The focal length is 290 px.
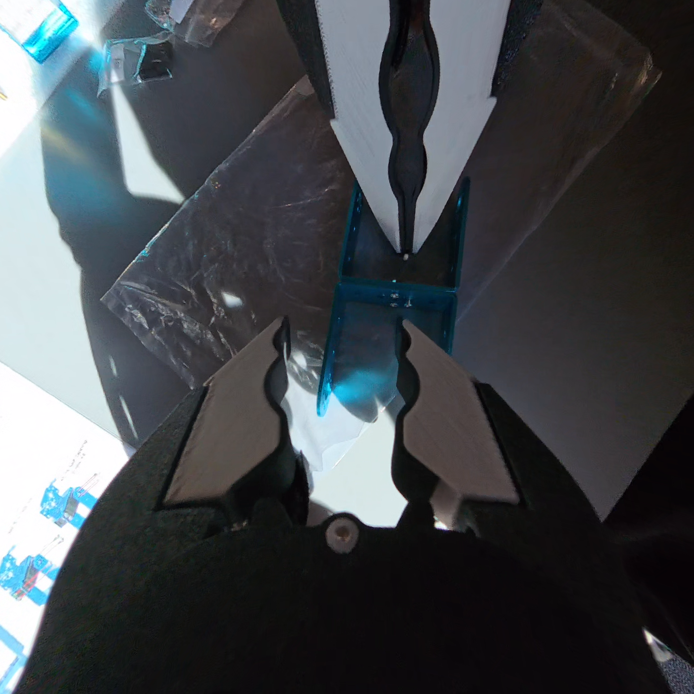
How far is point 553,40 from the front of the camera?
17.0 centimetres

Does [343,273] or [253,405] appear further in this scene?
[343,273]

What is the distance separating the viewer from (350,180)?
0.17 metres

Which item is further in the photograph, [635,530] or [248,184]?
[248,184]

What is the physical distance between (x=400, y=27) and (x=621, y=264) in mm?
147

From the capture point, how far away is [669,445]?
131 mm

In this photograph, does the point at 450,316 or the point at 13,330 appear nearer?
the point at 450,316

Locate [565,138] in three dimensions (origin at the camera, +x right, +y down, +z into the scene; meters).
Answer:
(0.120, -0.114, 0.160)

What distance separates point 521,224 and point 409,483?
15.1cm

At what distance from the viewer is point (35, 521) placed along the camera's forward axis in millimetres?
163

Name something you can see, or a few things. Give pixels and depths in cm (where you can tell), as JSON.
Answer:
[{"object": "clear plastic bag", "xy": [243, 263]}, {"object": "small screw", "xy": [406, 257], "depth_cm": 15.8}, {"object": "blue metal H-shaped bracket", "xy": [394, 300], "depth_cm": 14.8}]

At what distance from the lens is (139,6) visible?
218 millimetres

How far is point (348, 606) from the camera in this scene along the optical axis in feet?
0.14

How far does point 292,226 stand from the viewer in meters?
0.17

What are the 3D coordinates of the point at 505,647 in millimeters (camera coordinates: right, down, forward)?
(22, 41, 40)

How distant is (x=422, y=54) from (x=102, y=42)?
0.24 meters

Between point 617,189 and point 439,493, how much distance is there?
0.614 feet

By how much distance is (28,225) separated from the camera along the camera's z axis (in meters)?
0.20
